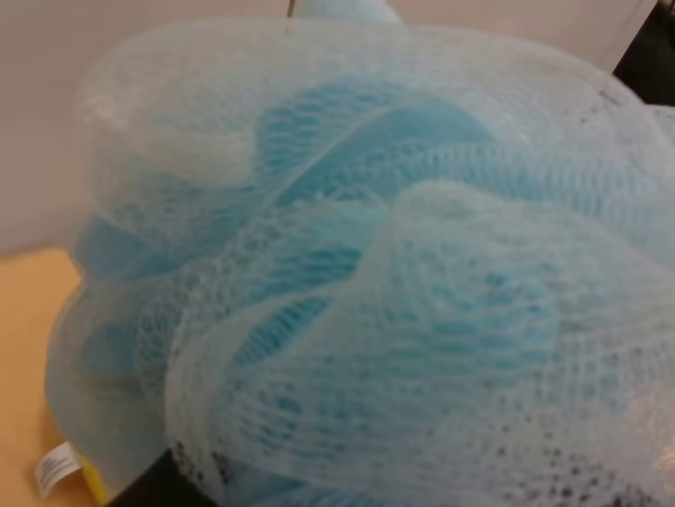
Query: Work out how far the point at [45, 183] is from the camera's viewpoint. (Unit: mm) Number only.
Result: 523
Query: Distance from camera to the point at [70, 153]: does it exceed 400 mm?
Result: Yep
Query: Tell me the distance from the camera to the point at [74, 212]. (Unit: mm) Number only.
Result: 561
